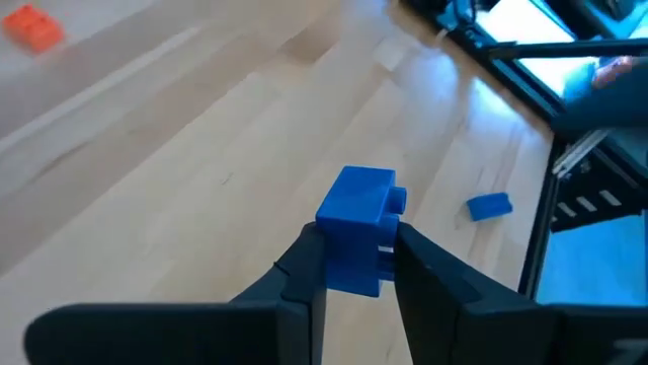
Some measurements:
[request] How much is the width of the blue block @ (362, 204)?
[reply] 25 mm
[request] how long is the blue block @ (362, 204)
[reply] 48 mm
